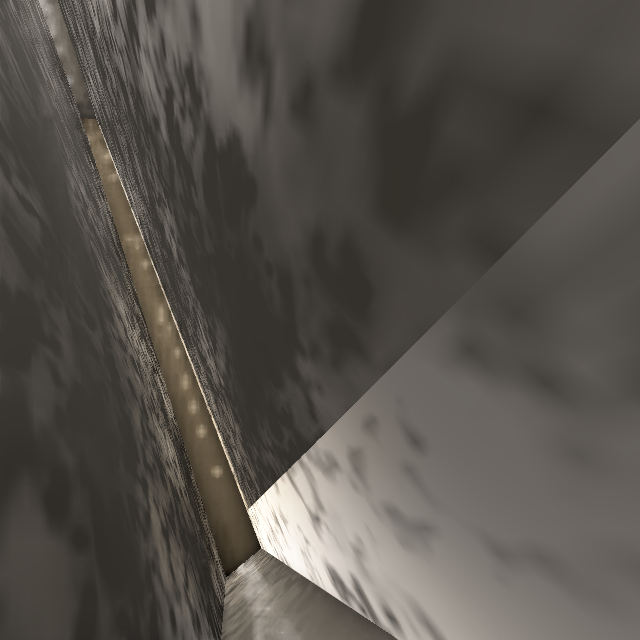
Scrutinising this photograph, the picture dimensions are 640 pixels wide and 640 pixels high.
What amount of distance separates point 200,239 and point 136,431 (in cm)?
19.2

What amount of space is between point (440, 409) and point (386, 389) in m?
0.018

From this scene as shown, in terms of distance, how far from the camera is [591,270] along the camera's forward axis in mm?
36

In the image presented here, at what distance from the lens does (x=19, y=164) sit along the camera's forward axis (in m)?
0.164

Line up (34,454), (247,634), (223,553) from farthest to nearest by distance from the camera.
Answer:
1. (223,553)
2. (247,634)
3. (34,454)

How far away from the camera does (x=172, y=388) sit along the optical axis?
0.896m

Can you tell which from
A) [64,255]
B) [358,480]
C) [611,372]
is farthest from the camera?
[64,255]

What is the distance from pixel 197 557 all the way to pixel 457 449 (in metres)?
0.425

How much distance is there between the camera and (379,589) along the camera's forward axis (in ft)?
0.422

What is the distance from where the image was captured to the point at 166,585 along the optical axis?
165 mm

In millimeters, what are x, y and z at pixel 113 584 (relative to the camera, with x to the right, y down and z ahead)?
(-87, 111, 101)

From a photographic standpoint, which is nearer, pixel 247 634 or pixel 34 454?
pixel 34 454

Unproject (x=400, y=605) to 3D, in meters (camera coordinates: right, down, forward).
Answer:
(0.038, 0.135, 0.115)

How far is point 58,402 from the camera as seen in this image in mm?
108

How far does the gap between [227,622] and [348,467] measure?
41.4cm

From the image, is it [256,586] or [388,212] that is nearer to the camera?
[388,212]

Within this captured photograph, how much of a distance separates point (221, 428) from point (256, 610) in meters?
0.407

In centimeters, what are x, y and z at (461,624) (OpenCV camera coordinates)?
(4.9, 10.5, 8.3)

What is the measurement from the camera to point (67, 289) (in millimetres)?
173

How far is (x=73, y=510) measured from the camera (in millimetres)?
92

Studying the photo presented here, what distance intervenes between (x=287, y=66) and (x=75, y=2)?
1.063 m

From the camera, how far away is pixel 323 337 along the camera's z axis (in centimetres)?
10.3

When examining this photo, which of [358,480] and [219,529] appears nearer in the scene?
[358,480]
